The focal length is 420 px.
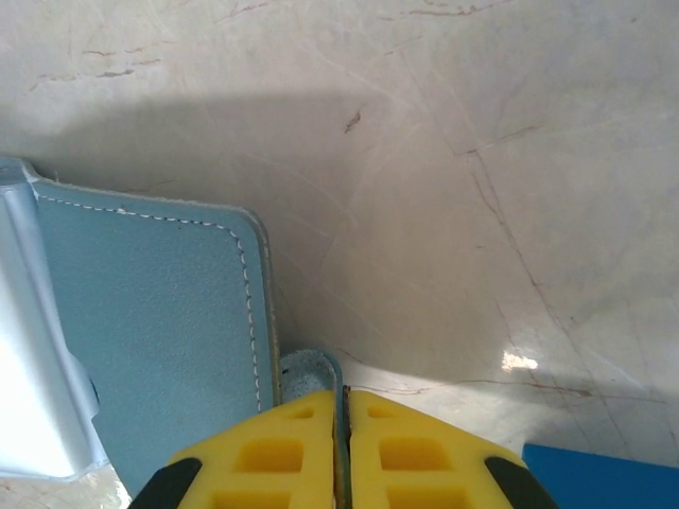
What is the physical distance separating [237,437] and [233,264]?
2.9 cm

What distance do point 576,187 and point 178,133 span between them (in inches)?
3.30

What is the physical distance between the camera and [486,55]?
0.236 feet

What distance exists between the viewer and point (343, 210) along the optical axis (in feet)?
0.296

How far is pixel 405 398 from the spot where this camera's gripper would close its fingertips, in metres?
0.020

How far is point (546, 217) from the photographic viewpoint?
79 millimetres

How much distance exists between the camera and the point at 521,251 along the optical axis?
8.2 cm

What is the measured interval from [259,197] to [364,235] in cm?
2.6

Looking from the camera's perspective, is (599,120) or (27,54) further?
(27,54)

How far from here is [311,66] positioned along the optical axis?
0.266 ft

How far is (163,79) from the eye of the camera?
0.091 m

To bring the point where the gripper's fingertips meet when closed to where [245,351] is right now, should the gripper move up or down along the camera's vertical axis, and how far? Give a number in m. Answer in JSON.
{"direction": "up", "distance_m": 0.017}

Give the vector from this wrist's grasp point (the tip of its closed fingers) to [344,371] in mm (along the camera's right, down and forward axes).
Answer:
(1, -5, 14)

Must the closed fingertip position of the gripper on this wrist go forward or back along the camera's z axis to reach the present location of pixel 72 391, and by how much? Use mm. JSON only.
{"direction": "forward", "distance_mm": 21}

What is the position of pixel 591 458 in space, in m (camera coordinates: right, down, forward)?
(0.058, 0.046, 0.093)

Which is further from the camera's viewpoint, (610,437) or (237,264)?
(610,437)

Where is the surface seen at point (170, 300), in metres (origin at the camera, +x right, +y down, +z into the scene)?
(-0.032, 0.009, 0.081)

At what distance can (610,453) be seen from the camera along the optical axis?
0.305 feet

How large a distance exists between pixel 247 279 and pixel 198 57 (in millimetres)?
50

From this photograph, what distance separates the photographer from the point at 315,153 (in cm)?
8.7

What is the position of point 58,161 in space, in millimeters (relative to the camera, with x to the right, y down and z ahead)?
(-73, -25, 109)

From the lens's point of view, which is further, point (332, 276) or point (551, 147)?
point (332, 276)

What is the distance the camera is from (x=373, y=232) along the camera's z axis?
0.090 metres

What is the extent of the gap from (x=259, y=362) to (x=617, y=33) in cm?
8.2

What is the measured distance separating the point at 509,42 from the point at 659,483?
94 millimetres
